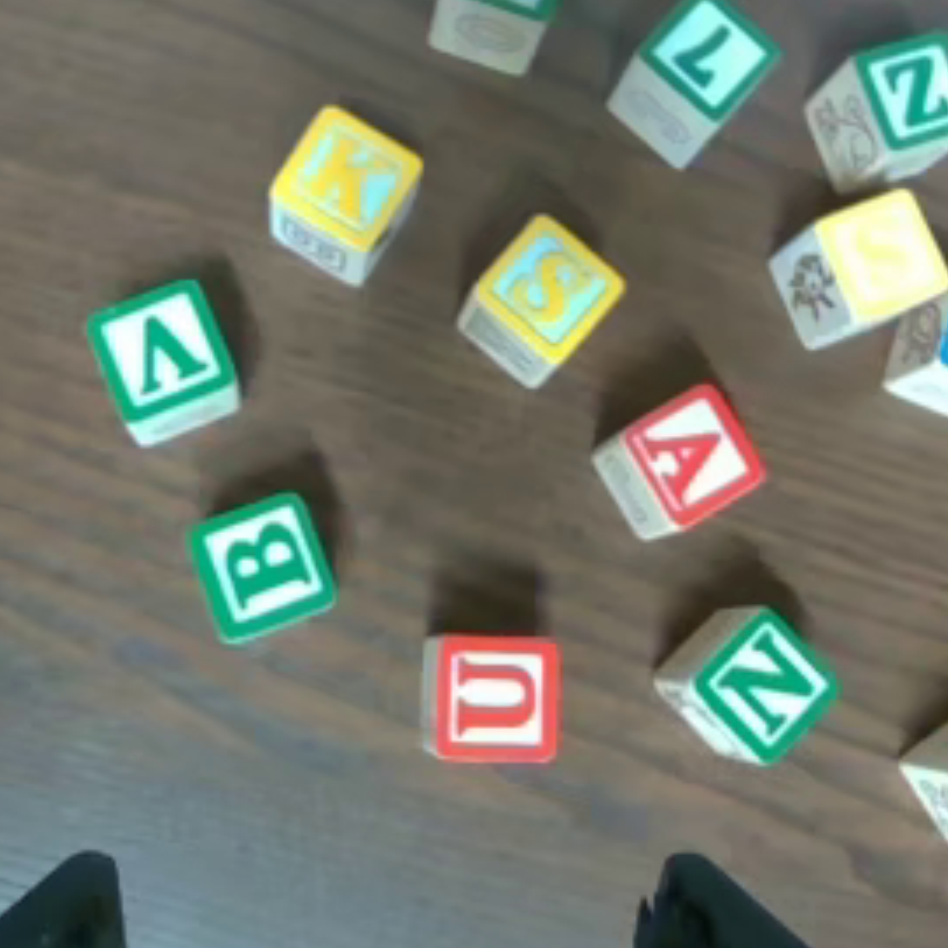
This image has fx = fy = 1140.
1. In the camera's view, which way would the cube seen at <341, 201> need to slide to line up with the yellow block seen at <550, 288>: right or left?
Right.
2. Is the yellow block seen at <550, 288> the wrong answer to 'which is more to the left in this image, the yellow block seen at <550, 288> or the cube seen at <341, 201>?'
Yes.
